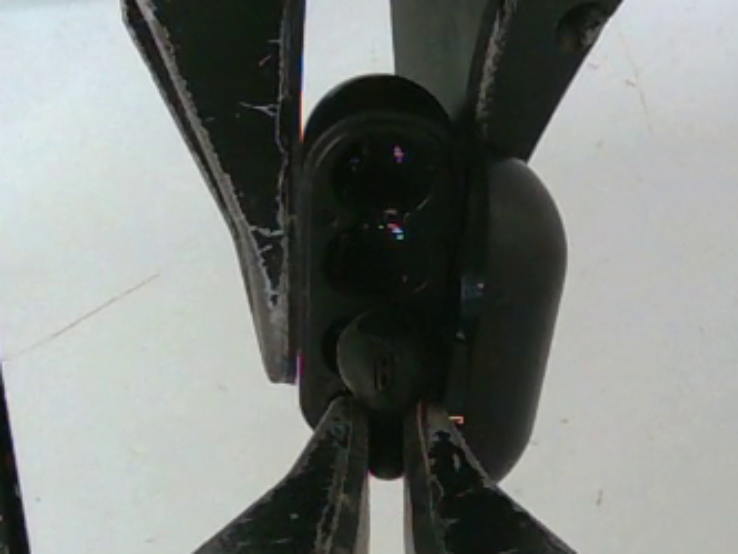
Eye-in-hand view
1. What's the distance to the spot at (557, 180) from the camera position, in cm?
approximately 44.1 cm
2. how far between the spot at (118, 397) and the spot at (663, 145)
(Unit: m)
approximately 0.274 m
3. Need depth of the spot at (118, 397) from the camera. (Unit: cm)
approximately 41.3 cm
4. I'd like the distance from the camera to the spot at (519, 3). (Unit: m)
approximately 0.124 m
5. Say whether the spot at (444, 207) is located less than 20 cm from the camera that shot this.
yes
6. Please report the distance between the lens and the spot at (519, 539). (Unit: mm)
approximately 88 mm
